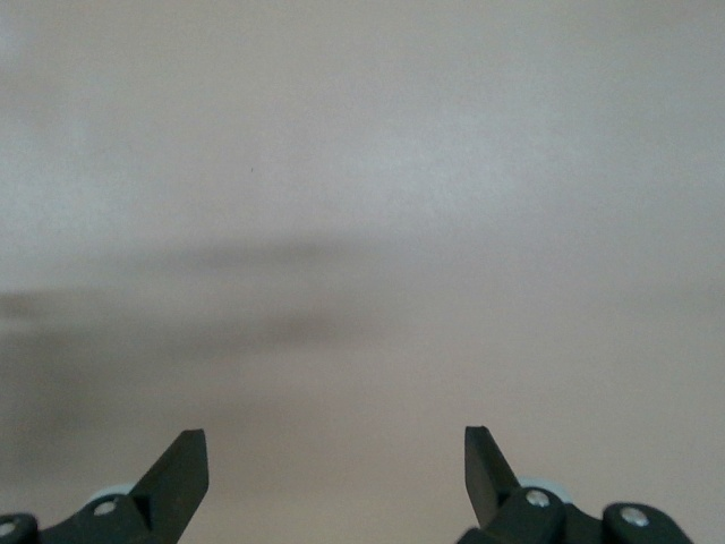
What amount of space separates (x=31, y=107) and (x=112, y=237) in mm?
170

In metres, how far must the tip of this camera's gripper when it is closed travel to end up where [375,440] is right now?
0.433

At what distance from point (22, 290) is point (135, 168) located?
21.2 cm

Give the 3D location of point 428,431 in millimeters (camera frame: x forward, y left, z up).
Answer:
(566, -82, -204)

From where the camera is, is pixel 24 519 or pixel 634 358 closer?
pixel 24 519

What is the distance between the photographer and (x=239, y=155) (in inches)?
20.12

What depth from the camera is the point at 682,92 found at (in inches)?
19.54

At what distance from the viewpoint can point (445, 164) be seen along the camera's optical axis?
0.512 meters

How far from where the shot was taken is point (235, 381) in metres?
0.555

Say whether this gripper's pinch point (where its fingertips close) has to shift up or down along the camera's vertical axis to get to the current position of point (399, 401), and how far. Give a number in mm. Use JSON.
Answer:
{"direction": "down", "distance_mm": 104}

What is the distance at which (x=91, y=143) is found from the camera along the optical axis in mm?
507

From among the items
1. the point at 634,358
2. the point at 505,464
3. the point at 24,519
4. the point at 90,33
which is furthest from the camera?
the point at 634,358

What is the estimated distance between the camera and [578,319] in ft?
1.779

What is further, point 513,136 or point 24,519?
point 513,136

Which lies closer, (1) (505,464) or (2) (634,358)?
(1) (505,464)

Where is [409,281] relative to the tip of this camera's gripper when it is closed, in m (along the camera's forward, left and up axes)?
(0.371, -0.065, 0.050)

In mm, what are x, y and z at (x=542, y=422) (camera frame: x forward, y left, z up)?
(564, -229, -192)

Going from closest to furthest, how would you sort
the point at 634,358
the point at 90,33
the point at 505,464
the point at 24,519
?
the point at 24,519 → the point at 505,464 → the point at 90,33 → the point at 634,358

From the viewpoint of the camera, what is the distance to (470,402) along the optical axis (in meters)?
0.560

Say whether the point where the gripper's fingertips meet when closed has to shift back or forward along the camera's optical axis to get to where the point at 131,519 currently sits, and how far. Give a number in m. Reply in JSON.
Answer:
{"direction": "back", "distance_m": 0.065}

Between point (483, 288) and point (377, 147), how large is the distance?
0.211 meters

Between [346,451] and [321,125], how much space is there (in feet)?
1.341

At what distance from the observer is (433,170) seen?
513 millimetres

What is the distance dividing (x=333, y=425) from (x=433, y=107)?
409 mm

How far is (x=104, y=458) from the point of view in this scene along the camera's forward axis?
567 mm

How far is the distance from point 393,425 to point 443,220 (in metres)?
0.269

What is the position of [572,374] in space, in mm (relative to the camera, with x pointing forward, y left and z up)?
(554, -263, -128)
